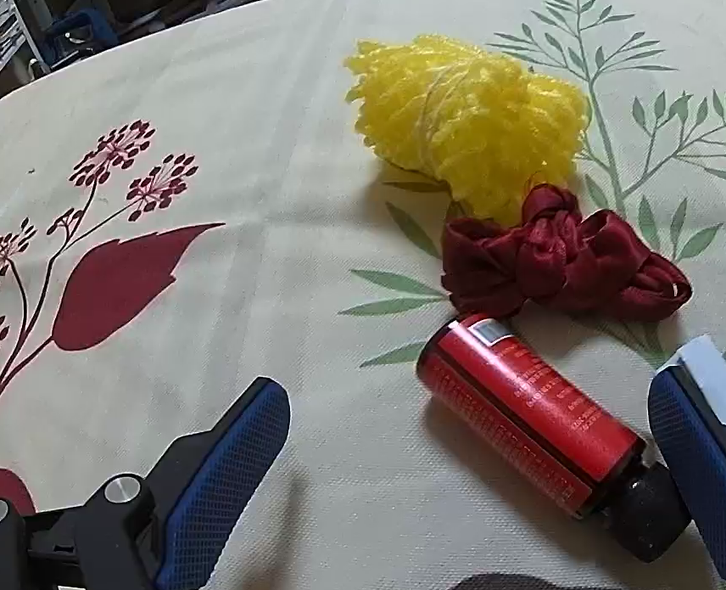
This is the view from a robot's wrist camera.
Is the red bottle located at column 523, row 423 further away from the camera than the surface at column 406, row 424? (yes/no) No.
How do the surface at column 562, row 546 and the flowered table cloth located at column 204, row 266 compare, which is closer to the camera? The surface at column 562, row 546.
Which one is more in the foreground, the surface at column 73, row 425 or the surface at column 147, row 566? The surface at column 147, row 566.
Estimate the distance between the camera and the surface at column 298, row 432. A rough figure will do. 140 millimeters.
